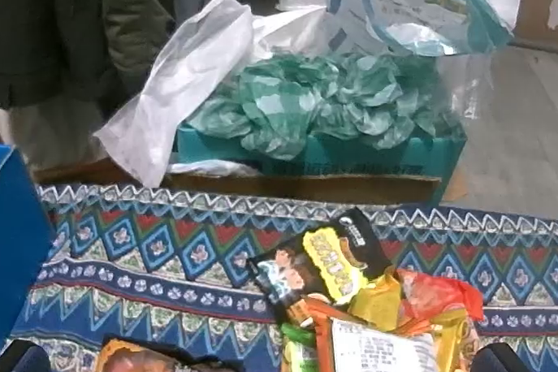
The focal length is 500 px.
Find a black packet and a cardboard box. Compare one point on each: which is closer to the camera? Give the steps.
Black packet: pixel (330, 261), depth ~ 37.9 cm
Cardboard box: pixel (434, 159), depth ~ 58.0 cm
Depths: 37.9 < 58.0
Answer: black packet
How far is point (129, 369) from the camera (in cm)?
30.9
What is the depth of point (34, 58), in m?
0.609
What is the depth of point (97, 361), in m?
0.347
